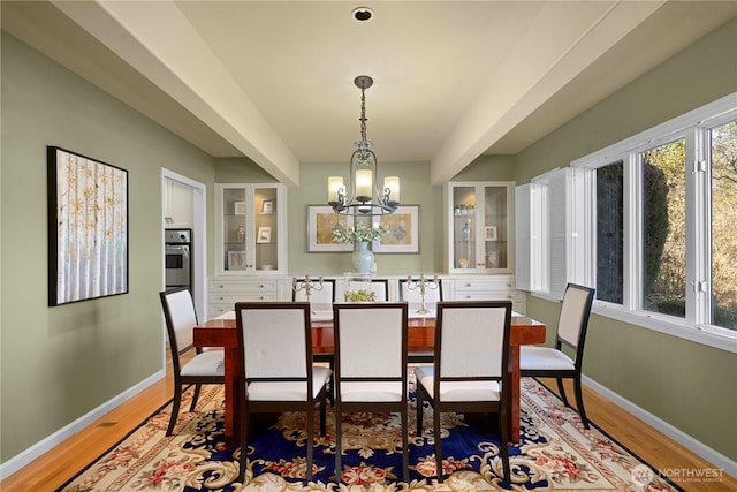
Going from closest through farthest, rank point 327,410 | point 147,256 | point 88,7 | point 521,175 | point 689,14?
point 88,7 < point 689,14 < point 327,410 < point 147,256 < point 521,175

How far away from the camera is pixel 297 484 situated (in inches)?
82.0

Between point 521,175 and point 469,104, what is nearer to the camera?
point 469,104

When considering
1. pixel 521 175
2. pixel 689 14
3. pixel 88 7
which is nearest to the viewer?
pixel 88 7

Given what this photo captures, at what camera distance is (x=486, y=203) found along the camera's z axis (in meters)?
5.23

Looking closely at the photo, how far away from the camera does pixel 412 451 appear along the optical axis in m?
2.39

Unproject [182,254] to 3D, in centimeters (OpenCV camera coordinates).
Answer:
(-231, 10, 494)

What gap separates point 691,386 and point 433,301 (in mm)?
1935

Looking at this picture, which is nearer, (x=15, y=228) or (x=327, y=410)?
(x=15, y=228)

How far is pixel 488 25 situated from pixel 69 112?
2.74 m

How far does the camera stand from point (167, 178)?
13.4ft

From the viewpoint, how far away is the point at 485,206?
5.23 metres

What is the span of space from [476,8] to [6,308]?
2.99 metres

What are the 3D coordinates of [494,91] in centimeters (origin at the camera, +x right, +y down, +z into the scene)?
(90, -110, 284)

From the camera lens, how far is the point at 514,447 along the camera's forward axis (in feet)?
8.05

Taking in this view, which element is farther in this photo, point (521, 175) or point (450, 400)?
point (521, 175)

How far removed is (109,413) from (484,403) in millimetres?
2767

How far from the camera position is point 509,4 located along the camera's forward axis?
2.02 meters

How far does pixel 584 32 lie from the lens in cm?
176

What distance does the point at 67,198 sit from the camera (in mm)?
2594

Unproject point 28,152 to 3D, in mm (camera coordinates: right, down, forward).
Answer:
(-1999, -548, 2342)

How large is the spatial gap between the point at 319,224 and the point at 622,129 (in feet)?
11.8

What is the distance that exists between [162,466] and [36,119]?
219cm
